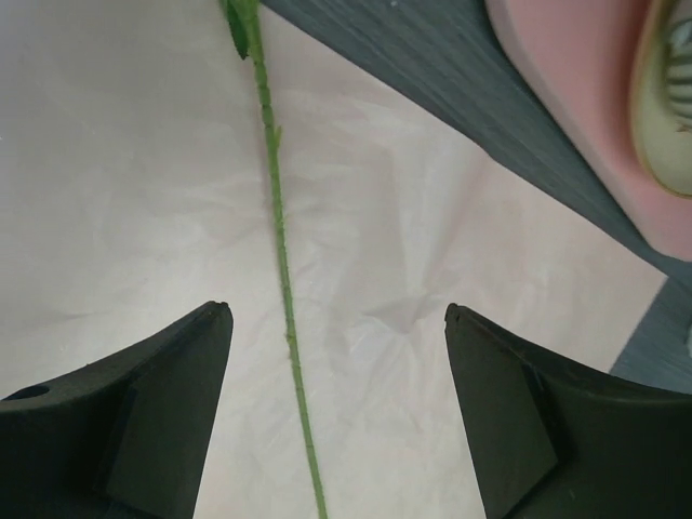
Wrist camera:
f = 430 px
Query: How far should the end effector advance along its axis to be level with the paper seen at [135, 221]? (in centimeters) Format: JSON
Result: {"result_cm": 7.2}
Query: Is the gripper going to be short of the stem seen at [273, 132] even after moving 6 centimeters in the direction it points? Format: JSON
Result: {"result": true}
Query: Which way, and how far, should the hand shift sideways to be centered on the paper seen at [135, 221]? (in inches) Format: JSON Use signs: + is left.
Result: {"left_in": 4.1}
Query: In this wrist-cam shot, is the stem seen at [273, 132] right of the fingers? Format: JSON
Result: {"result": false}
